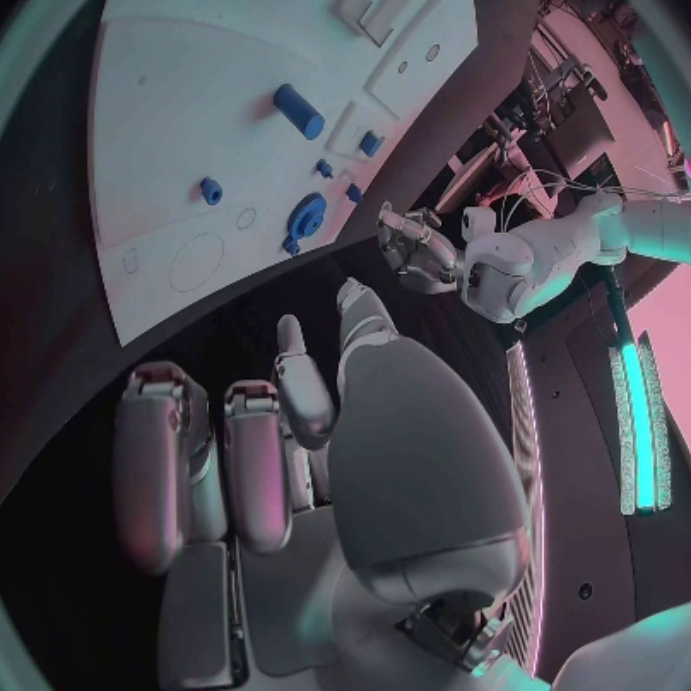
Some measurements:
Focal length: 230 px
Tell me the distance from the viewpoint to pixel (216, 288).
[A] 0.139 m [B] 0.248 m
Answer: B
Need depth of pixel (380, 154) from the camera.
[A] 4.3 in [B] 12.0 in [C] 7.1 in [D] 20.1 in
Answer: B
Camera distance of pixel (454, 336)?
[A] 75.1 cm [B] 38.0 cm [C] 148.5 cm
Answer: C
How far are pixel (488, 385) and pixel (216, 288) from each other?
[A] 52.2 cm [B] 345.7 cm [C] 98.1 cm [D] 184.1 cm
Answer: D
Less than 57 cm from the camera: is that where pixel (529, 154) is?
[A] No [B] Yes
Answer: A
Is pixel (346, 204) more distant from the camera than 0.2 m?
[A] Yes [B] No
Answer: A
